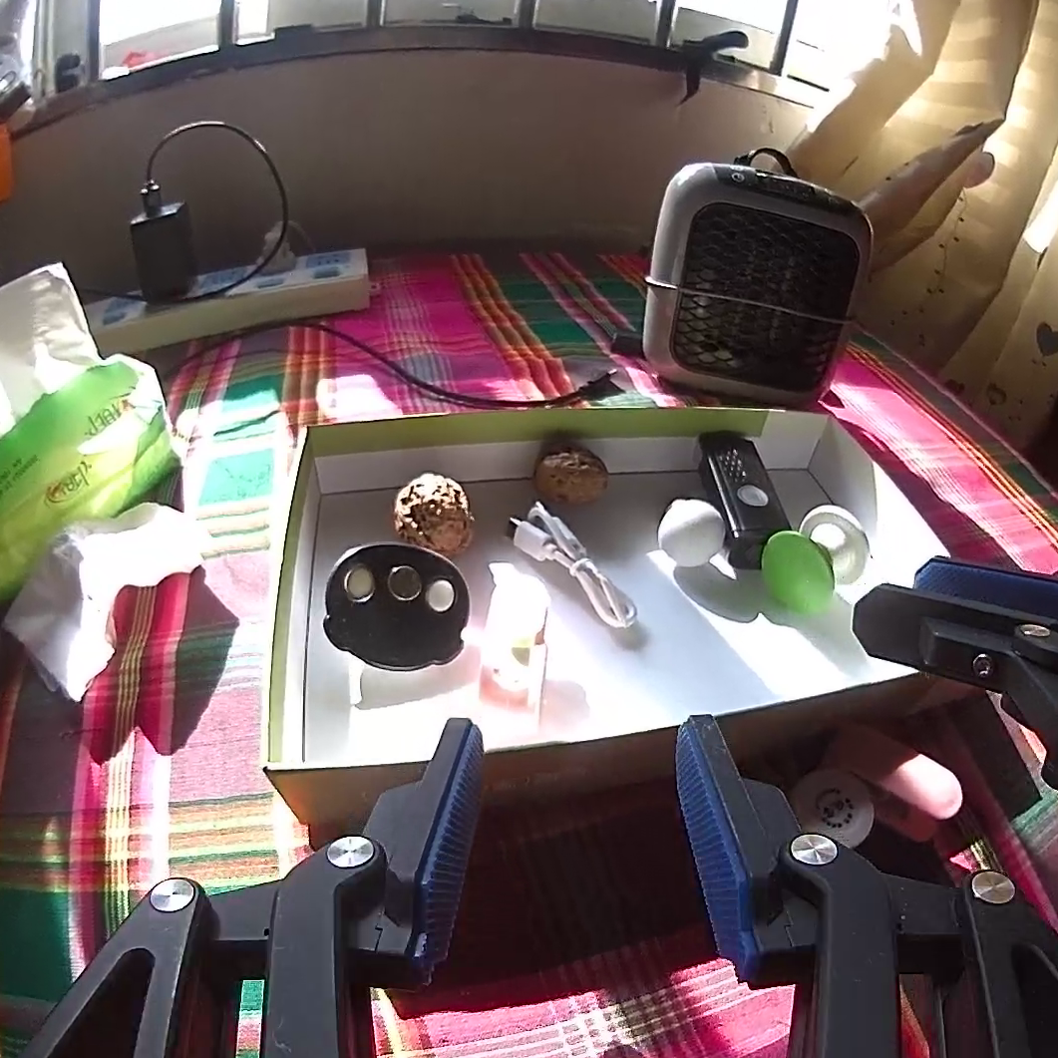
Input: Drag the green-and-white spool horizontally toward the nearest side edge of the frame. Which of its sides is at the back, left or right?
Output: left
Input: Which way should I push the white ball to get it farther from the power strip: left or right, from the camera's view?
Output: right
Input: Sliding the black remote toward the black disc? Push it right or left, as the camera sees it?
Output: left
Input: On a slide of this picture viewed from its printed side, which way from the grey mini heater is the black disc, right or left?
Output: left
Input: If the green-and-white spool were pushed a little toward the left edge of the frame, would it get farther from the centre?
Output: no
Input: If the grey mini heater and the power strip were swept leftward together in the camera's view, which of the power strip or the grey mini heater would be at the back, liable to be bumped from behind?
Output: the grey mini heater
